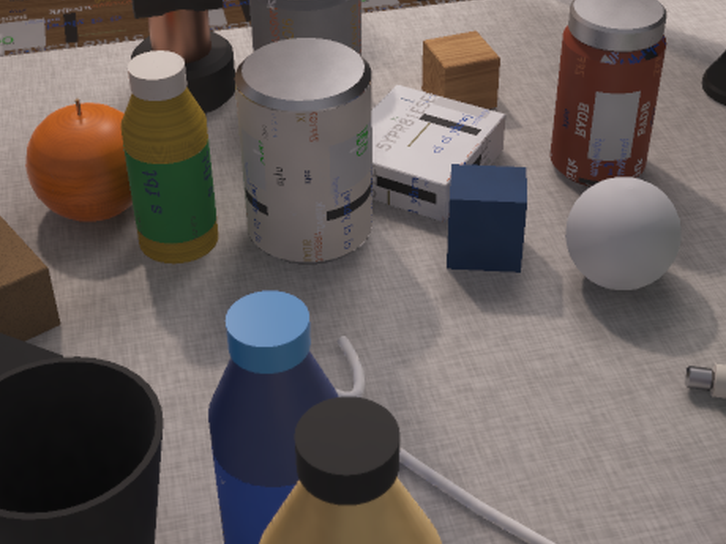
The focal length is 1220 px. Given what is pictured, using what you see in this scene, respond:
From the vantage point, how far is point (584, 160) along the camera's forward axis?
2.419ft

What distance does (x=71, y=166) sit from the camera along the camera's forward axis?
68.7 cm

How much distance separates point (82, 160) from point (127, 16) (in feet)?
7.108

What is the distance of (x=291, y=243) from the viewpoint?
68.6 cm

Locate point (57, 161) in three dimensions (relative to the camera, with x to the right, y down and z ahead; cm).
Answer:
(-17.3, -6.2, 68.7)

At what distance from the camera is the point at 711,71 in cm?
84.0

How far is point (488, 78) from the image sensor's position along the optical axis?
807mm

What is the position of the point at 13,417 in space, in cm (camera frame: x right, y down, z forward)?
(-15.0, 6.2, 52.4)

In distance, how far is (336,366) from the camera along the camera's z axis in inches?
25.00

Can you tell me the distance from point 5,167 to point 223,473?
15.13 inches

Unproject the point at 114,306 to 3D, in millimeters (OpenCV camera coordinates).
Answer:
(-137, 19, 673)

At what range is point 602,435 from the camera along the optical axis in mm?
596

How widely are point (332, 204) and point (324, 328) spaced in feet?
0.227

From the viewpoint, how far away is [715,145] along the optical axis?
0.788 meters

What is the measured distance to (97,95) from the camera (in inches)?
33.14

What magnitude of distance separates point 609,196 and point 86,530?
0.327 meters
